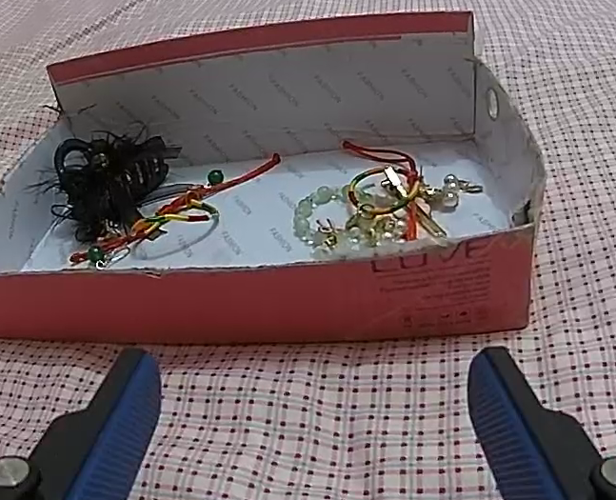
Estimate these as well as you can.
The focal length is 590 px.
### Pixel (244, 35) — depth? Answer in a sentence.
Pixel (244, 35) is at a depth of 33.3 cm.

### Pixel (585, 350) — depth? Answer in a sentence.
Pixel (585, 350) is at a depth of 21.4 cm.

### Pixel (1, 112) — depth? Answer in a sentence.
Pixel (1, 112) is at a depth of 51.5 cm.

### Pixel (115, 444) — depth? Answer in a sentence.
Pixel (115, 444) is at a depth of 9.0 cm.

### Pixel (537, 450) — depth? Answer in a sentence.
Pixel (537, 450) is at a depth of 8.3 cm.

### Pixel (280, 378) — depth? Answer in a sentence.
Pixel (280, 378) is at a depth of 23.2 cm.

